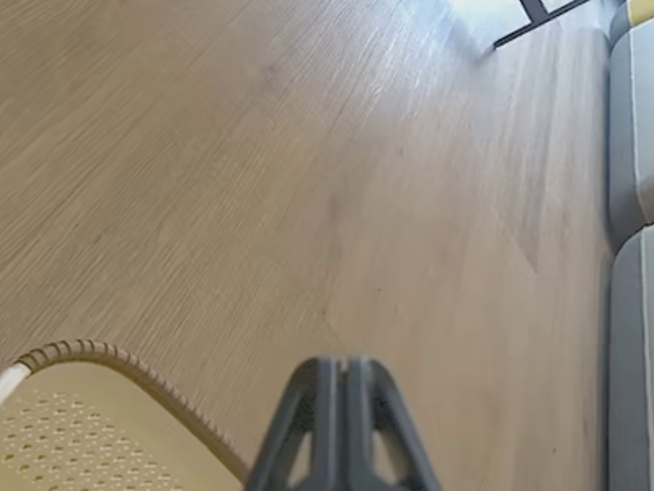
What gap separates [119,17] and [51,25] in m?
0.091

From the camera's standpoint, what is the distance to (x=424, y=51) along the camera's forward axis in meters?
1.420

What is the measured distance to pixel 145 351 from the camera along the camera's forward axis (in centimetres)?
67.7

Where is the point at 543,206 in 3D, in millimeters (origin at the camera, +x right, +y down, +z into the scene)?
(451, -82, 1661)

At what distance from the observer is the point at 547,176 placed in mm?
1750

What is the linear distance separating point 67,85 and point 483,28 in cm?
121.0

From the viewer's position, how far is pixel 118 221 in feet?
2.314

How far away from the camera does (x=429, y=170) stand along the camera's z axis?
126.3 centimetres

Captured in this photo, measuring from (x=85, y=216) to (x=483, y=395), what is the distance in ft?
2.232

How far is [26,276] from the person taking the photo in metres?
0.612

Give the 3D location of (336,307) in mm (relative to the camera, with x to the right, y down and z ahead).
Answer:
(10, 73, 928)

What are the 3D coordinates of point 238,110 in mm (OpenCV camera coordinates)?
(-100, -152, 910)

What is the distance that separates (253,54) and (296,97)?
80mm

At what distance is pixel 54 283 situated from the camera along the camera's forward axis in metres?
0.632

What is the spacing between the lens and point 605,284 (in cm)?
182.9

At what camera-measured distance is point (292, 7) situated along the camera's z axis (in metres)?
1.091
